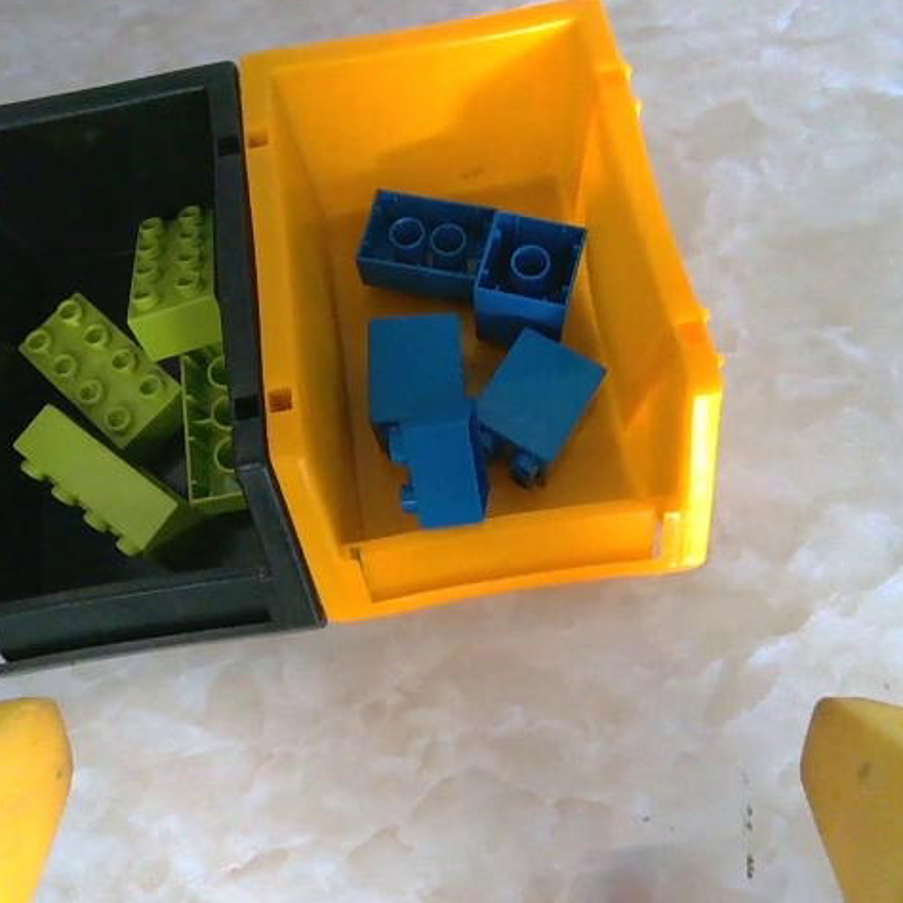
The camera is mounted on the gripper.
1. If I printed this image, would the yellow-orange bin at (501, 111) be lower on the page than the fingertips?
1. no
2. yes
1. no
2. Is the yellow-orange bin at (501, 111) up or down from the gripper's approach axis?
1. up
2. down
1. up
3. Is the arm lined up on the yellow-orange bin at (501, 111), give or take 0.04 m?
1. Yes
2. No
2. No
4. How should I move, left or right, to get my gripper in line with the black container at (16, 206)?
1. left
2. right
1. left
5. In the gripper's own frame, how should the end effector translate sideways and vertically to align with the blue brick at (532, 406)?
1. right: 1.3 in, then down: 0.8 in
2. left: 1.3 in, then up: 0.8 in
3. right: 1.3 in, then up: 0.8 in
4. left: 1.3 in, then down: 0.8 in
1. right: 1.3 in, then down: 0.8 in
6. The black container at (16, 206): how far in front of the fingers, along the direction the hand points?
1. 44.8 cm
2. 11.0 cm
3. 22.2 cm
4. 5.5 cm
3. 22.2 cm
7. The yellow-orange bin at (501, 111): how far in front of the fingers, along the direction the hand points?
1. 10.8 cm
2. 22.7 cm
2. 22.7 cm
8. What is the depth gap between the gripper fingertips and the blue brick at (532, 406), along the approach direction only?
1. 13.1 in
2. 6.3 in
2. 6.3 in
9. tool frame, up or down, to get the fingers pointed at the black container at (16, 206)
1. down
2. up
2. up
